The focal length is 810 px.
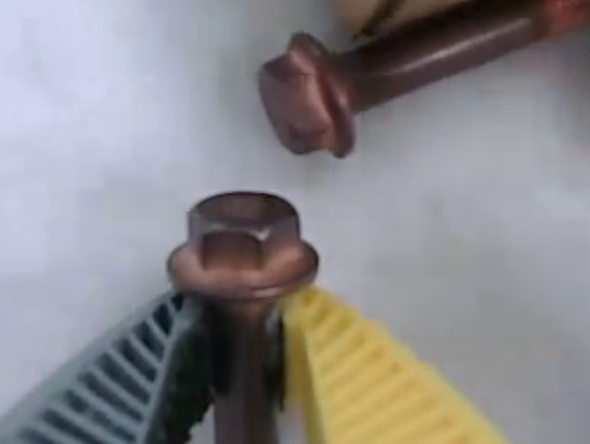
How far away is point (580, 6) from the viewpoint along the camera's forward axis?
150 millimetres

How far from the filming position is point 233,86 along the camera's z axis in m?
0.148

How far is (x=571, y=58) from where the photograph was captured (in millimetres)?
156

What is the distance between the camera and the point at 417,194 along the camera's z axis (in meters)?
0.151

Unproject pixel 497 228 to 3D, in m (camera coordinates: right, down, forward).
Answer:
(0.038, 0.001, 0.153)

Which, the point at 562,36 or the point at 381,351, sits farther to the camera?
the point at 562,36

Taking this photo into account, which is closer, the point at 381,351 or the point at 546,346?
the point at 381,351

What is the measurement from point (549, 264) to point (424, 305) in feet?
0.083

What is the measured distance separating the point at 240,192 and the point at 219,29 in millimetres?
44

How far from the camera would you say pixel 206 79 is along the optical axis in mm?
147

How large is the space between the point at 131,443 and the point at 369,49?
0.268ft

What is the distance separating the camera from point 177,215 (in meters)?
0.146

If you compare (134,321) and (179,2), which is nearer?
(134,321)

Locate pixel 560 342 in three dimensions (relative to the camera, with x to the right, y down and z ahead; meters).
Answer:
(0.049, 0.022, 0.154)

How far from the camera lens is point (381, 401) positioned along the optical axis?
0.102 metres

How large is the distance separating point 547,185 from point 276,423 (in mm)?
71

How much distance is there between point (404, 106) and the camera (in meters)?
0.152

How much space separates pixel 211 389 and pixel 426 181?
5.9 centimetres

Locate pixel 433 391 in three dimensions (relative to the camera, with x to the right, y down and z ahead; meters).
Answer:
(0.017, 0.021, 0.102)

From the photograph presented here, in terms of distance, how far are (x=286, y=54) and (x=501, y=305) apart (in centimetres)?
6.1

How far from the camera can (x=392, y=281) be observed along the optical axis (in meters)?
0.151
